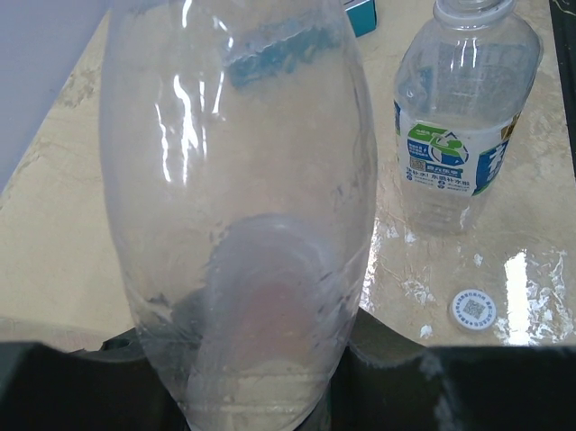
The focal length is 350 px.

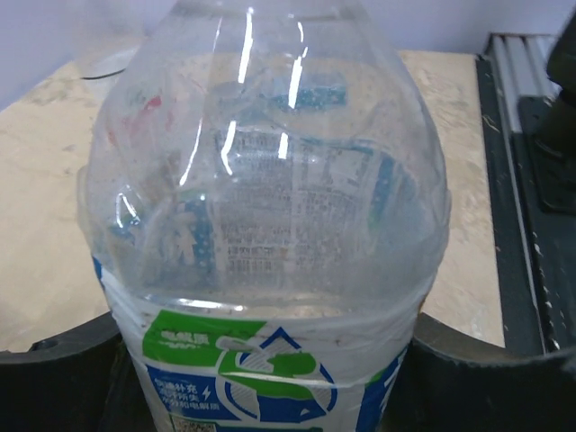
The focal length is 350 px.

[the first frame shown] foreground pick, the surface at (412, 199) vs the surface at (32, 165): The surface at (412, 199).
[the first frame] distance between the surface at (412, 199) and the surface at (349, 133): 4 inches.
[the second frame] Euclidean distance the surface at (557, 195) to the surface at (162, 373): 16 inches.
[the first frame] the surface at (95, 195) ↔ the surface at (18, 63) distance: 11 inches.
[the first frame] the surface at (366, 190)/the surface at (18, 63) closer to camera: The surface at (366, 190).
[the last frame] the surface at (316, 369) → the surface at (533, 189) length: 15 inches.
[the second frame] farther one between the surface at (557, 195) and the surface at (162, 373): The surface at (557, 195).
